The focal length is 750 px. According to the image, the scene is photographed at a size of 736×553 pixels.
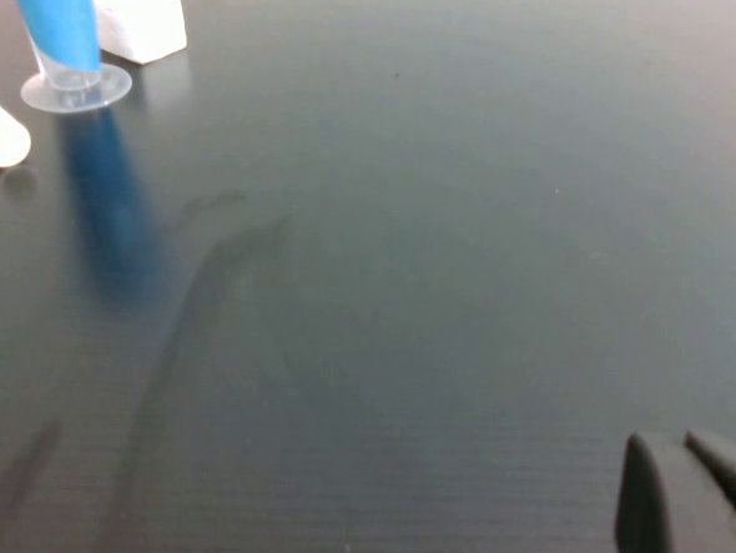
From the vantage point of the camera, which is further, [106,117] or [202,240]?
[106,117]

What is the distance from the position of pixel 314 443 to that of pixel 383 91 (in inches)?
8.25

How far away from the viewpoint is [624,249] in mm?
281

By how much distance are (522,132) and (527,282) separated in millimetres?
104

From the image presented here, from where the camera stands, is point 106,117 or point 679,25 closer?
point 106,117

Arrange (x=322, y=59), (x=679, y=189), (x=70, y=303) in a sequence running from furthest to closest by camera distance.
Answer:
(x=322, y=59) → (x=679, y=189) → (x=70, y=303)

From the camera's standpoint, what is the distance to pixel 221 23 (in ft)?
1.38

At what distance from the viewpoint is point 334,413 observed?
0.22 m

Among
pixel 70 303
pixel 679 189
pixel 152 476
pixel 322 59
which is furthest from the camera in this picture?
pixel 322 59

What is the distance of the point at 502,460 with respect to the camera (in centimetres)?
20.8

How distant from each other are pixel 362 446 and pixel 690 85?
0.911ft

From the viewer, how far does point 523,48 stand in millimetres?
409

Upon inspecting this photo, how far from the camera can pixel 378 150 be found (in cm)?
32.6

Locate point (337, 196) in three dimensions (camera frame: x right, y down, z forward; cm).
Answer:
(-1.2, -3.2, 29.9)

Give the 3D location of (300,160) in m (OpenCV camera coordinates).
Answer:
(-0.029, -0.049, 0.318)

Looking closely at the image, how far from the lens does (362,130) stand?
0.34 metres

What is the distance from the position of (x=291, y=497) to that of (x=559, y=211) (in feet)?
0.53

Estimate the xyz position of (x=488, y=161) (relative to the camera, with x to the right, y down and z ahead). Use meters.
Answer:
(0.052, -0.049, 0.323)

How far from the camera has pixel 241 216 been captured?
0.29 m

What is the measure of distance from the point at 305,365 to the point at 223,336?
0.03 meters

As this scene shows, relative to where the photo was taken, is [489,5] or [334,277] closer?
[334,277]

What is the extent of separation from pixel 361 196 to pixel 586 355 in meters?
0.11

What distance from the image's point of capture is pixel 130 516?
191 millimetres
